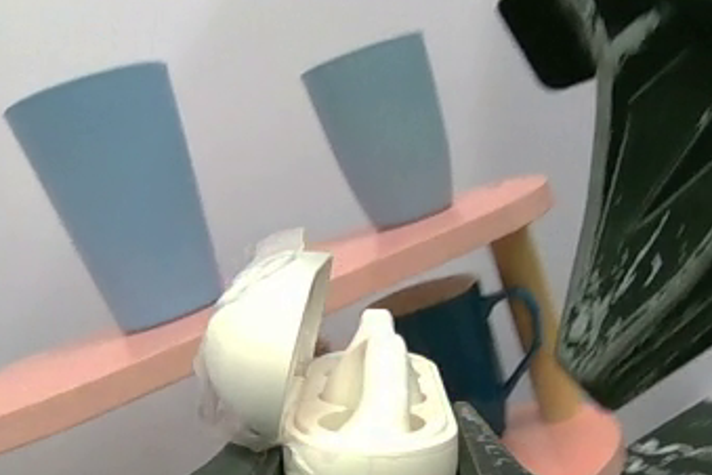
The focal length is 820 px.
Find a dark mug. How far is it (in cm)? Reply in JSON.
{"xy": [440, 314], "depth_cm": 52.4}
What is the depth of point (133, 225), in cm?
41.5
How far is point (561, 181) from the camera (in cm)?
86.9
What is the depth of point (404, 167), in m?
0.489
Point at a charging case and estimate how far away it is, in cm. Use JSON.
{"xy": [360, 419], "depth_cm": 10.9}
